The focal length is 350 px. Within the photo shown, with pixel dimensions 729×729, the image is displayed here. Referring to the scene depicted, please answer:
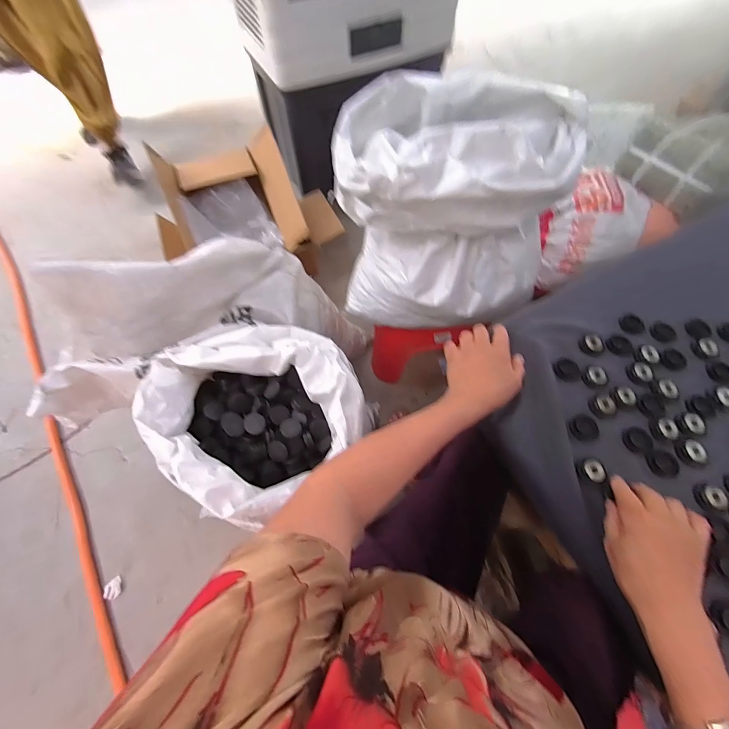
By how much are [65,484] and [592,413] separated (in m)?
1.163

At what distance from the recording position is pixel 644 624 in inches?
12.24

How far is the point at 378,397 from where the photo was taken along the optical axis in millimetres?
981

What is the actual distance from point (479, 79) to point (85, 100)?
142.5 cm

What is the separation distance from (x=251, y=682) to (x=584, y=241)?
107.7 cm

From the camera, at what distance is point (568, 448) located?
0.432 metres

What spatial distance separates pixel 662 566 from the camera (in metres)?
0.317

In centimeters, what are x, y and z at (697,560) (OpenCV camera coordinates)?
(31.2, 18.3, 32.3)

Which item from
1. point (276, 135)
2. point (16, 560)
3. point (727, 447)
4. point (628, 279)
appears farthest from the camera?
point (276, 135)

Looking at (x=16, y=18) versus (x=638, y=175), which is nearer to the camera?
(x=638, y=175)

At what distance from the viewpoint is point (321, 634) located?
0.670 ft

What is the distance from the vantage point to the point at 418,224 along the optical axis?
601 millimetres

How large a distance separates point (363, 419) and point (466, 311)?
0.325 m

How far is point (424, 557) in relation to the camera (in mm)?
465

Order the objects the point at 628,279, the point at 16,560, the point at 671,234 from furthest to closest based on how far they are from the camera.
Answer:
the point at 628,279, the point at 671,234, the point at 16,560

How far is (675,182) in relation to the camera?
2.766 ft

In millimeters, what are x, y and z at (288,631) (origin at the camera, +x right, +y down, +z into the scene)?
(-41, 142, 184)

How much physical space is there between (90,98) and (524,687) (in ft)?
6.119

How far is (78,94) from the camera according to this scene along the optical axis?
1199mm

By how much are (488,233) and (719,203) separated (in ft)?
2.036

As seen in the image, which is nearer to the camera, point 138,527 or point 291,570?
point 291,570

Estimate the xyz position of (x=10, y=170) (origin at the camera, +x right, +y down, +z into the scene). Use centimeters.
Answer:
(-150.3, -82.3, 146.5)

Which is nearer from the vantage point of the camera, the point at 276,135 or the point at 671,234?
the point at 671,234
